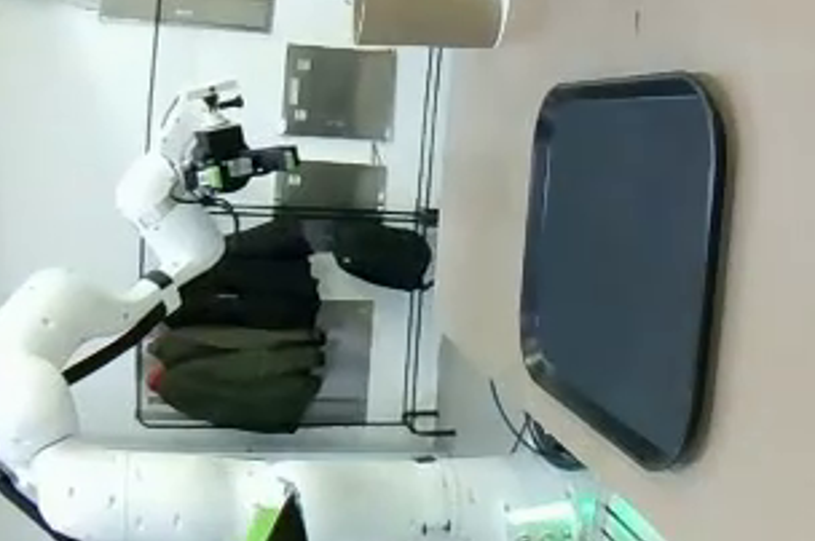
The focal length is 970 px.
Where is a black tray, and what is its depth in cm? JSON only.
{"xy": [628, 178], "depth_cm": 71.6}
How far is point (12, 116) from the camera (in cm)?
399.0
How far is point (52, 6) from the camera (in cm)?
398.5
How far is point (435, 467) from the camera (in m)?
1.109
